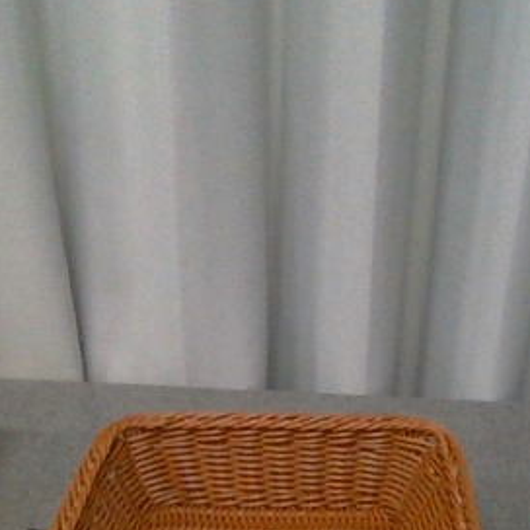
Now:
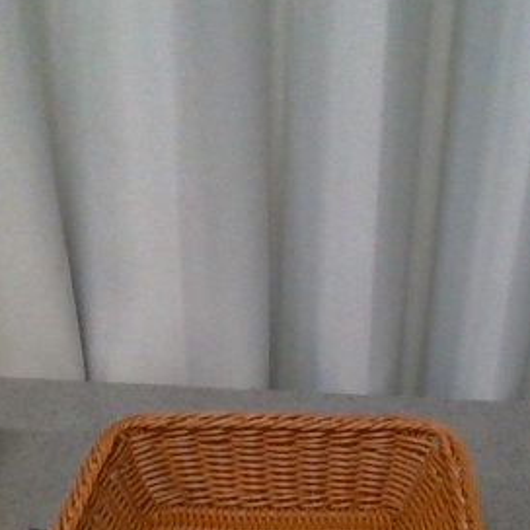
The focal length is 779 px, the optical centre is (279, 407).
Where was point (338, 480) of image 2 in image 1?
[335, 480]
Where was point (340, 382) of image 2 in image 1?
[337, 382]
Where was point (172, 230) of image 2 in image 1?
[170, 231]
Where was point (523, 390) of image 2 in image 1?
[520, 390]
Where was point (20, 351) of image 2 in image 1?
[18, 352]
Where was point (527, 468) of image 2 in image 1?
[524, 468]
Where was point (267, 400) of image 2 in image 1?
[265, 400]
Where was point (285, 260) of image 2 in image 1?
[283, 260]
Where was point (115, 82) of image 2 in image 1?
[113, 83]
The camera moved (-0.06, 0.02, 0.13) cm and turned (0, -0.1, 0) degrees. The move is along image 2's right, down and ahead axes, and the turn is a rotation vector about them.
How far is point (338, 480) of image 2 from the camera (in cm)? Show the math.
In image 1: (335, 480)
Lens distortion: small
Corrected for the turn = (335, 480) rotated by (0, 0.1, 0) degrees = (336, 480)
Shift in x = 336 - 338 = -2 px, too small to triangulate
Depth ≈ 54.0 cm
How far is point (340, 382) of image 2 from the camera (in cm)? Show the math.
In image 1: (337, 382)
Lens distortion: small
Corrected for the turn = (337, 382) rotated by (0, 0.1, 0) degrees = (338, 382)
Shift in x = 338 - 340 = -2 px, too small to triangulate
Depth ≈ 72.4 cm
